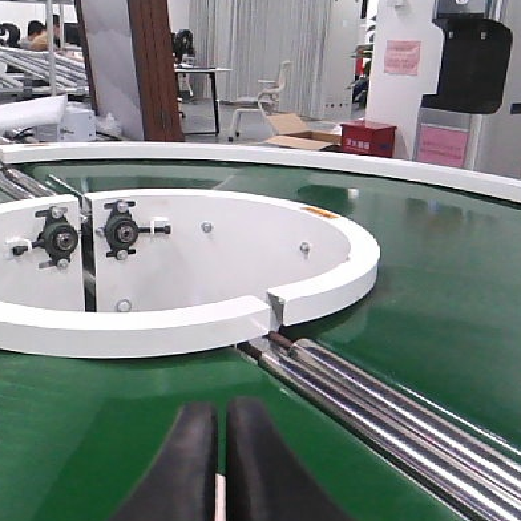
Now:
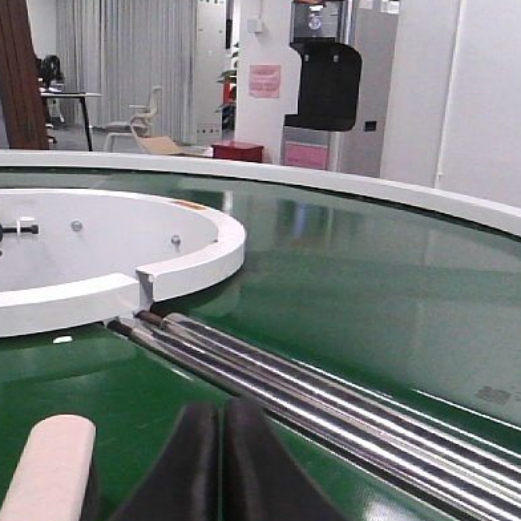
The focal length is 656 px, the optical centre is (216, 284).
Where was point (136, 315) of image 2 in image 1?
[265, 336]
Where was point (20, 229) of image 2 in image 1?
[154, 229]
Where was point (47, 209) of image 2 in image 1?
[179, 210]
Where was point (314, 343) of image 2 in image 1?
[450, 385]
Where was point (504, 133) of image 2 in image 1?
out of view
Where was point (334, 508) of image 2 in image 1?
on the gripper
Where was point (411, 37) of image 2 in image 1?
out of view
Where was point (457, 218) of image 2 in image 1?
out of view
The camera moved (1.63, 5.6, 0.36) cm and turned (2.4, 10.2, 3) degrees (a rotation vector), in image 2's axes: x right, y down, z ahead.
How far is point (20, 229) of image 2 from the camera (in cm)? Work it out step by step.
Match in image 1: (154, 229)
Lens distortion: small
Corrected for the turn = (154, 229) rotated by (-2.4, -10.2, -3) degrees = (31, 262)
Parallax in y = 262 − 229 = 33 px
Pixels from centre = 262 − 284 = -22 px
Depth = (focal length × move down − pixels from centre × move ahead) / parallax = (656 × 5.6 − (-22) × 0.36) / 33 = (3673.6 − (-7.92)) / 33 = 3681.52 / 33 = 111.6 cm
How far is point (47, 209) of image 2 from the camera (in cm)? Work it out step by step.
Match in image 1: (179, 210)
Lens distortion: small
Corrected for the turn = (179, 210) rotated by (-2.4, -10.2, -3) degrees = (57, 241)
Parallax in y = 241 − 209 = 32 px
Pixels from centre = 241 − 284 = -43 px
Depth = (focal length × move down − pixels from centre × move ahead) / parallax = (656 × 5.6 − (-43) × 0.36) / 32 = (3673.6 − (-15.48)) / 32 = 3689.08 / 32 = 115.3 cm
